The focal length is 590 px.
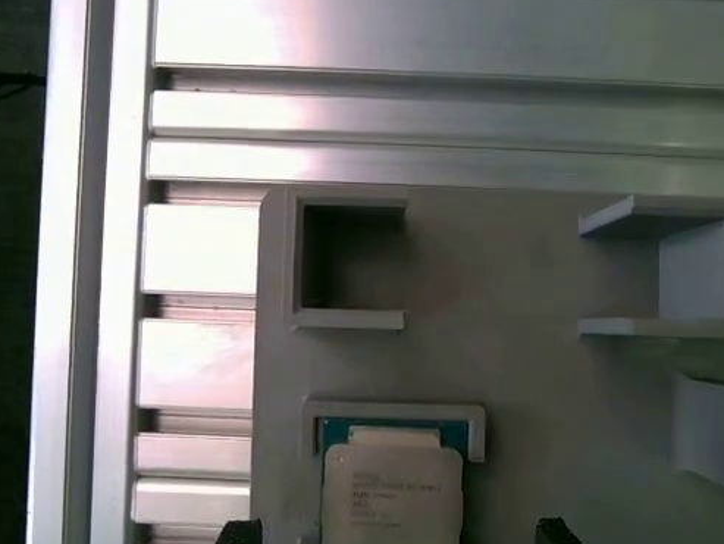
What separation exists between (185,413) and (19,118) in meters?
1.10

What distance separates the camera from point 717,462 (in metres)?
0.17

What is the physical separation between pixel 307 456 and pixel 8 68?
1.20 m

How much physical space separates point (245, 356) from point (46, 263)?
0.254 feet

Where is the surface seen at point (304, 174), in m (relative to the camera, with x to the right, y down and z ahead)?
(-0.020, -0.034, 0.206)

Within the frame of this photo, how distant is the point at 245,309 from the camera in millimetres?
205

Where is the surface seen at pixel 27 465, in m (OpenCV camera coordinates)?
(-0.602, 0.347, 1.022)

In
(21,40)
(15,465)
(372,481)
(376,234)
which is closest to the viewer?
(372,481)

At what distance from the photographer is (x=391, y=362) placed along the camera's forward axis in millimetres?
194

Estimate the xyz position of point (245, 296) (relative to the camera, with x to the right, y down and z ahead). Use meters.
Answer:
(-0.040, 0.009, 0.204)

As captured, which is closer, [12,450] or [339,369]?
[339,369]

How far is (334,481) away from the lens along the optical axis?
6.93 inches

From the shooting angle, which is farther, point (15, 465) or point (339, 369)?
point (15, 465)

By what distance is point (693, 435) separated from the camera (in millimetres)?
184

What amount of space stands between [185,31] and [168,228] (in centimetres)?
7.0

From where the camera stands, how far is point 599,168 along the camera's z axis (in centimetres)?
20.5

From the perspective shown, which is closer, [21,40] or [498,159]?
[498,159]

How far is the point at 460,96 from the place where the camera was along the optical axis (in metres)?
0.21

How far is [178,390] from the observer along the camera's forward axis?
0.659 ft

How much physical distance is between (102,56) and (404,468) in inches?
6.95

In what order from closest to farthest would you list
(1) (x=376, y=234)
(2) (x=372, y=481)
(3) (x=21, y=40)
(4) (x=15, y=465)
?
(2) (x=372, y=481) → (1) (x=376, y=234) → (4) (x=15, y=465) → (3) (x=21, y=40)

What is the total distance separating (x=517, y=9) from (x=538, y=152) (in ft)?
0.17

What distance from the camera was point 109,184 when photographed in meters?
0.21
